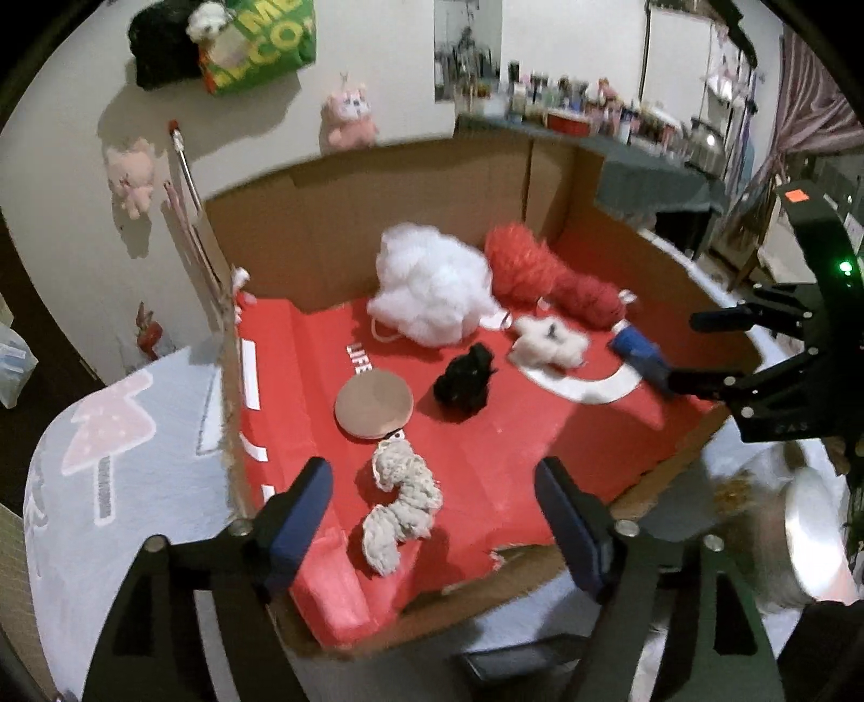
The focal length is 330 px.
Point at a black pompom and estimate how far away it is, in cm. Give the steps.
Position in the image: (463, 386)
Edge pixels: (449, 407), (491, 353)
Size in pixels = √((491 - 449)² + (407 - 353)²) = 68 px
Real size ≈ 4.3 cm
Distance from the camera = focal length × real size / size in pixels = 330 × 4.3 / 68 = 20.9 cm
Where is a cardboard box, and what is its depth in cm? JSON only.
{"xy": [304, 228], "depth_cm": 22.6}
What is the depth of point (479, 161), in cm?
24.3
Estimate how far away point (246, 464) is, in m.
0.140
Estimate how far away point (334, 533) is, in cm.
15.5
